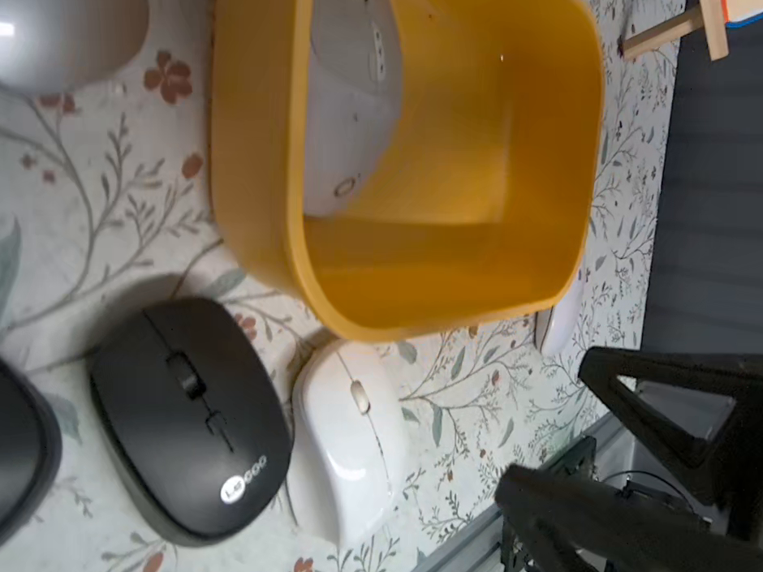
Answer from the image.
Input: In which direction, right or left, would the black mouse at column 183, row 389 travel across the frame if it were brought toward the middle?
A. right
B. left
Output: A.
Input: In the camera's view, which way would the flower sticker at column 167, row 79 need to slide to line up with the glossy white mouse at column 351, row 440: left or right?
A. right
B. left
Output: A.
Input: Is a leftward move in the image the correct choice for getting from the flower sticker at column 167, row 79 to the glossy white mouse at column 351, row 440?
A. no
B. yes
Output: A.
Input: If only the right half of the picture were kept, would the black mouse at column 183, row 389 be cropped out?
A. no
B. yes
Output: B.
